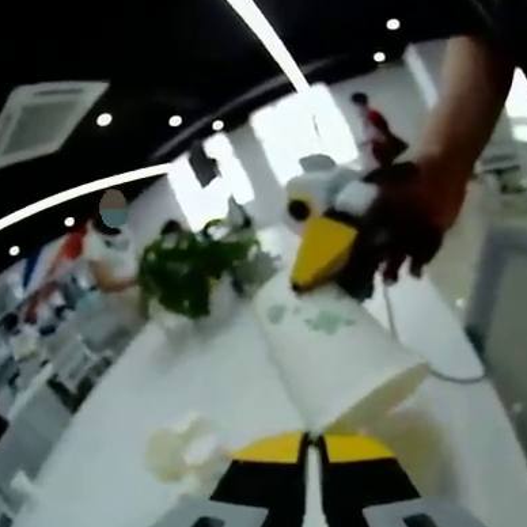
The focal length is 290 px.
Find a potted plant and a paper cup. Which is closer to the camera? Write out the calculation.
Potted plant: at (186, 265), depth: about 70.6 cm
Paper cup: at (347, 371), depth: about 10.9 cm
Compare the depths: 10.9 < 70.6
Closer: paper cup
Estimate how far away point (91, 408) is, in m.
0.750
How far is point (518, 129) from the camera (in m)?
2.015
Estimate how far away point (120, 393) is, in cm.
74.4
